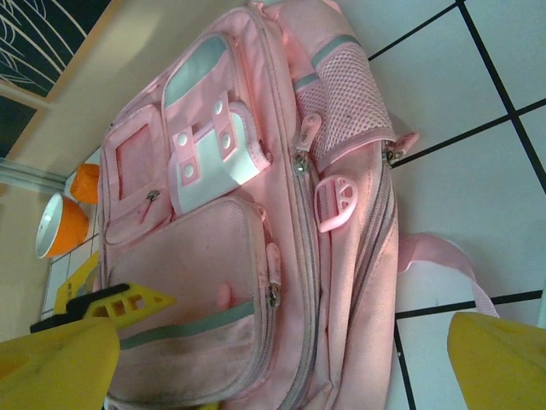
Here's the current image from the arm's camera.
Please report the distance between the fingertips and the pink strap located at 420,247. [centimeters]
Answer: 15.1 cm.
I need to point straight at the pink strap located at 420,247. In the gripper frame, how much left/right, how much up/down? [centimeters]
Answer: 9.1 cm right, 4.5 cm down.
